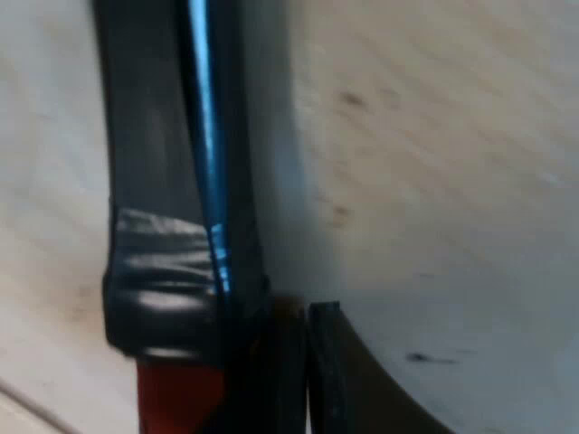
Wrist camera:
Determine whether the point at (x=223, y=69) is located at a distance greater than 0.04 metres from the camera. Yes
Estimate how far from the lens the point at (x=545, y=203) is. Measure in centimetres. 10.2 centimetres
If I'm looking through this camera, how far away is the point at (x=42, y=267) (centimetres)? 13.1 centimetres
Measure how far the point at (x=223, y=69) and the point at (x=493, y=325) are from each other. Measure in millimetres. 73 millimetres
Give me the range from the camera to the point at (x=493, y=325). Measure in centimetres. 11.3 centimetres
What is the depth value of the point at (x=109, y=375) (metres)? 0.139 metres
